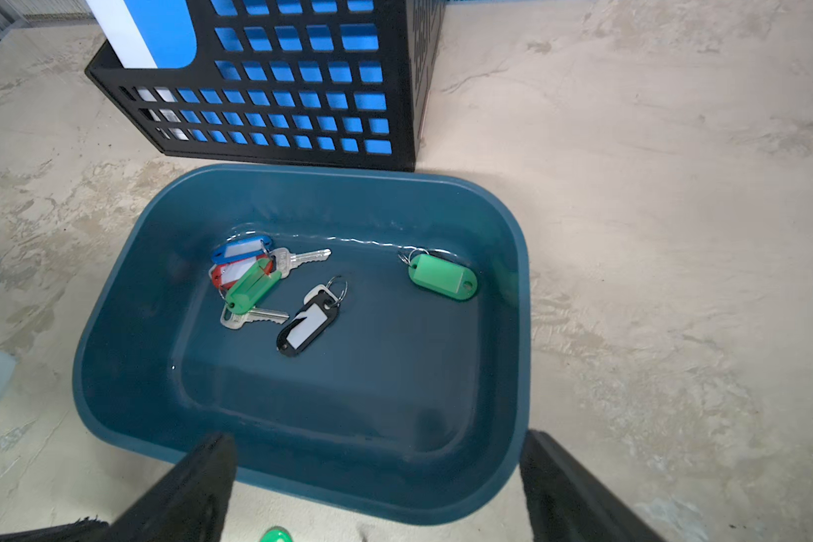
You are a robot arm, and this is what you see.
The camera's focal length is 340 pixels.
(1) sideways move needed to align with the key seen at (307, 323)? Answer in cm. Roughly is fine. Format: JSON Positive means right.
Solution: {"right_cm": -5}
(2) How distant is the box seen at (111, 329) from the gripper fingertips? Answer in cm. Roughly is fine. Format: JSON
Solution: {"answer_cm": 20}
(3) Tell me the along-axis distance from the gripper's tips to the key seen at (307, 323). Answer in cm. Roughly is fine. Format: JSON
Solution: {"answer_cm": 14}
